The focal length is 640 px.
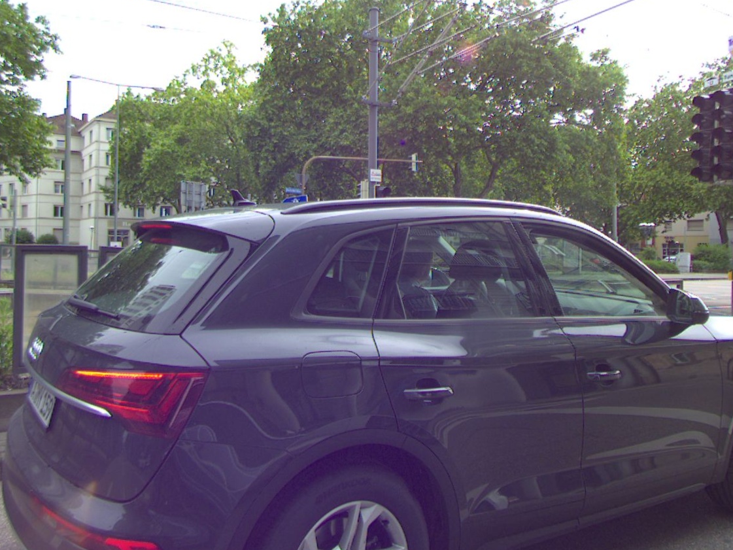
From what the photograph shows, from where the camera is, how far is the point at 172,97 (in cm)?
6420

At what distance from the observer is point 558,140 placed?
37650mm

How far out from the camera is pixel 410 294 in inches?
146

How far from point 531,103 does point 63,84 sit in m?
25.8

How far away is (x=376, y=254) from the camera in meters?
2.49

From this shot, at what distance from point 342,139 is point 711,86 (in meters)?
32.7

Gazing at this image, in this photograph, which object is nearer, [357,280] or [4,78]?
[357,280]

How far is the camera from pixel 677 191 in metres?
74.7

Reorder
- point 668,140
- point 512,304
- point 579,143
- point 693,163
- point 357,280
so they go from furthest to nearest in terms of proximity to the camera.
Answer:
point 668,140 → point 579,143 → point 693,163 → point 512,304 → point 357,280

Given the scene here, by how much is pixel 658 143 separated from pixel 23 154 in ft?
229

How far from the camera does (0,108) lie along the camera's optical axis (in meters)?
29.5

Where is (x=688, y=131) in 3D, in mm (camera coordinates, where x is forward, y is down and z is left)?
(10518, -2189, -5062)

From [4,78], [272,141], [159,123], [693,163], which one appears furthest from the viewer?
[159,123]

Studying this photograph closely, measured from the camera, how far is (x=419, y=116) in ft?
118

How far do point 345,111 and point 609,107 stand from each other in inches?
668

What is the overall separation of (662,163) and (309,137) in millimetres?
47714

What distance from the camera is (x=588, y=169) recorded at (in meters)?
44.4

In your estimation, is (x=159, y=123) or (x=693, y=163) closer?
(x=693, y=163)

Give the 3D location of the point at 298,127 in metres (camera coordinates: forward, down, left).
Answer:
(44.78, -9.97, 4.86)

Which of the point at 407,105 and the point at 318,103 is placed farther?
the point at 318,103

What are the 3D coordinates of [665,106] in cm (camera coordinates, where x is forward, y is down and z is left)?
(7205, -1772, -3231)

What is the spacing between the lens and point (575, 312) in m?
2.91

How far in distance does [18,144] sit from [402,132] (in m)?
20.6
